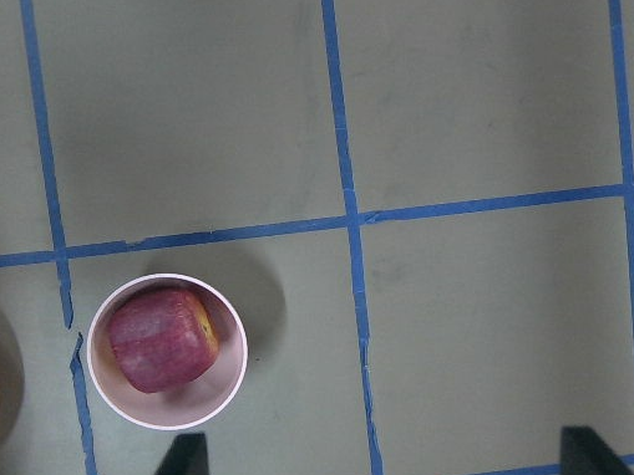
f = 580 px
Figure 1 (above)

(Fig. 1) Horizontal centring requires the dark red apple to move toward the right.
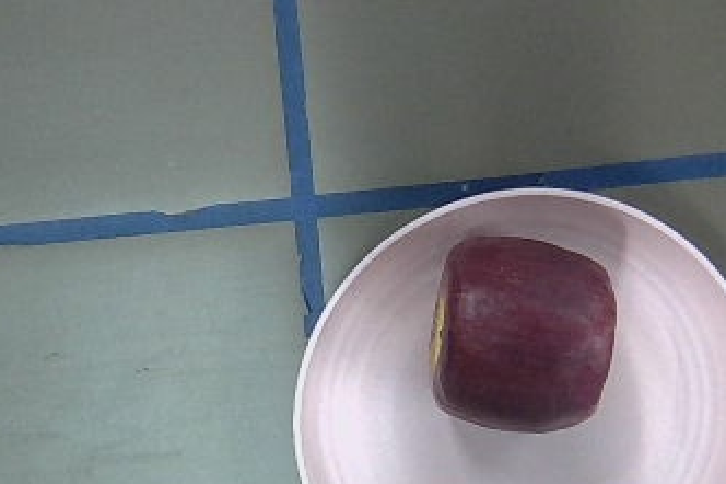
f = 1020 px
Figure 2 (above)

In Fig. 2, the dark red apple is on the right.
